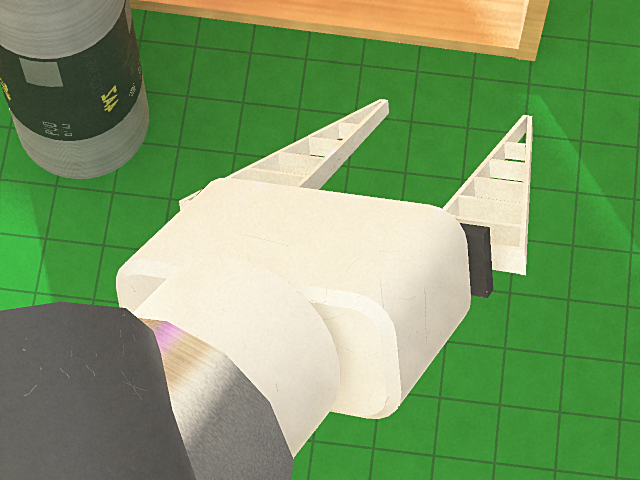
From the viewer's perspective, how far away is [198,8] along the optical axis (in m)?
0.854

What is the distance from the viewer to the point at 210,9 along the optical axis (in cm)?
85.4

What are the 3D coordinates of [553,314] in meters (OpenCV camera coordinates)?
(0.101, 0.032, 0.808)

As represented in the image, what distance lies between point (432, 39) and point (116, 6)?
0.597 feet

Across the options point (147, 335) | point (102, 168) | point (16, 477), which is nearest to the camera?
point (16, 477)

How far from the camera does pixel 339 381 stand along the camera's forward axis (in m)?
0.527

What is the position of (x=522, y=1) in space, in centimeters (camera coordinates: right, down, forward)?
(9.3, -11.0, 85.6)

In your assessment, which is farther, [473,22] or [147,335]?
[473,22]

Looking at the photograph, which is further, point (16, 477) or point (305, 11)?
point (305, 11)

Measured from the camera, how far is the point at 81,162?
81.5 centimetres

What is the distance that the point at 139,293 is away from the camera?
550mm

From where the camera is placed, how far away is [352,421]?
0.789m

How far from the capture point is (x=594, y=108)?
2.772 feet

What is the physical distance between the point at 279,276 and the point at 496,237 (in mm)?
86

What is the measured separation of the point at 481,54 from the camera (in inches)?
33.66

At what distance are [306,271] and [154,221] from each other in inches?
11.83

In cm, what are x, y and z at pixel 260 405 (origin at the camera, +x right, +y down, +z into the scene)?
(-1.5, 4.2, 47.6)

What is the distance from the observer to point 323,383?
51.6cm

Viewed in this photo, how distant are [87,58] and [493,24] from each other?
210 millimetres

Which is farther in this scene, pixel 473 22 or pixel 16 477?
pixel 473 22

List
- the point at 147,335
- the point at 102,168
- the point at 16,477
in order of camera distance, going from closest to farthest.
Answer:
the point at 16,477
the point at 147,335
the point at 102,168

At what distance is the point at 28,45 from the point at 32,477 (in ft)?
1.095

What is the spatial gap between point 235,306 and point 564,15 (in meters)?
0.403
